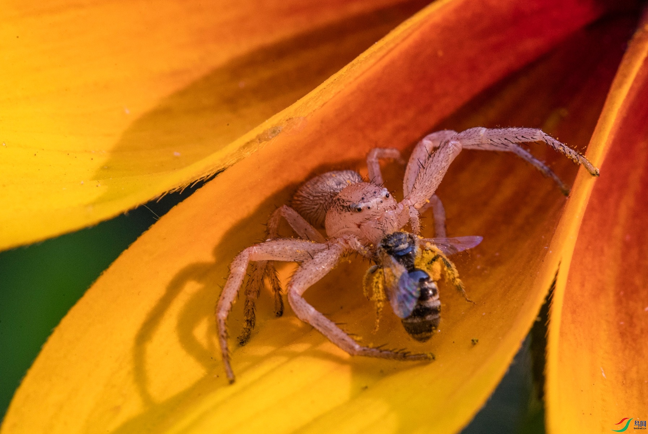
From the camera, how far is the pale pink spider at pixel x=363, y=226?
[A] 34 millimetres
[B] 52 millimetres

B

